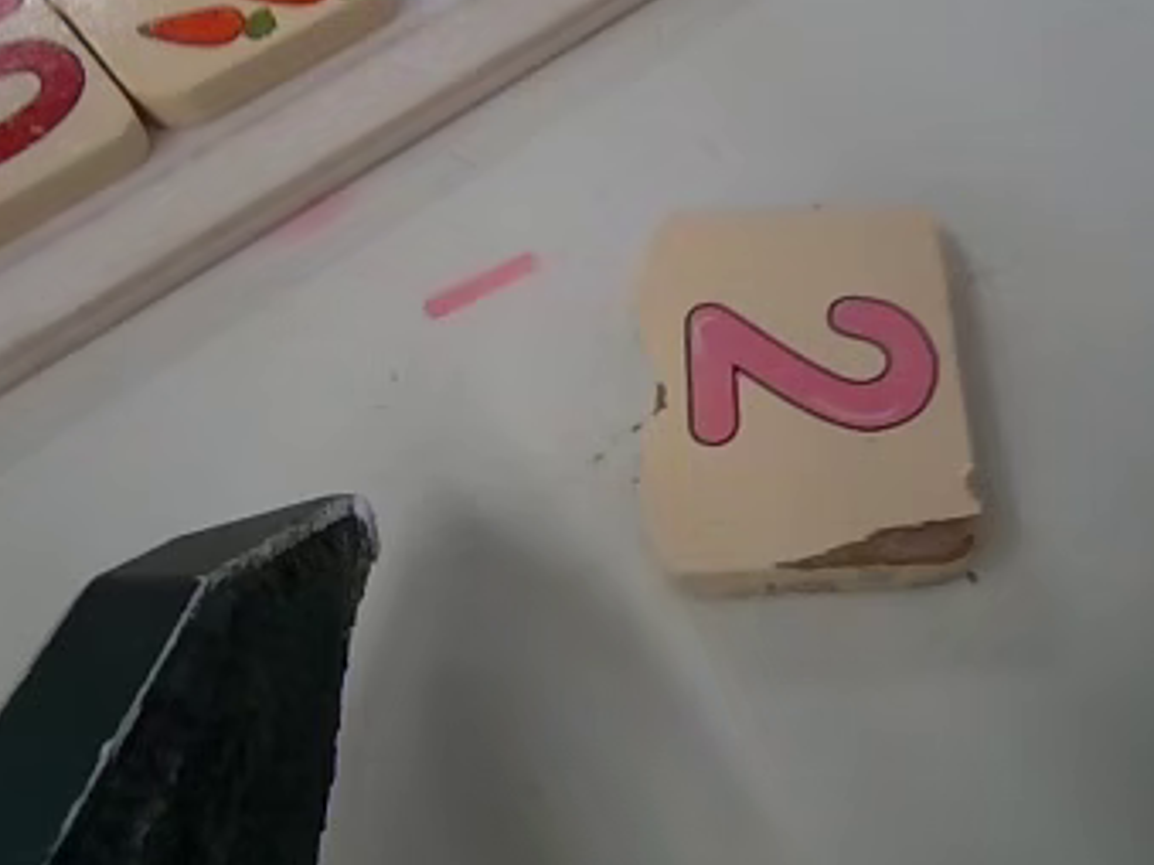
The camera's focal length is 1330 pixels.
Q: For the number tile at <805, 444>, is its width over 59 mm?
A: nope
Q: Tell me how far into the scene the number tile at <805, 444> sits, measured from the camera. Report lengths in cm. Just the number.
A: 11.0
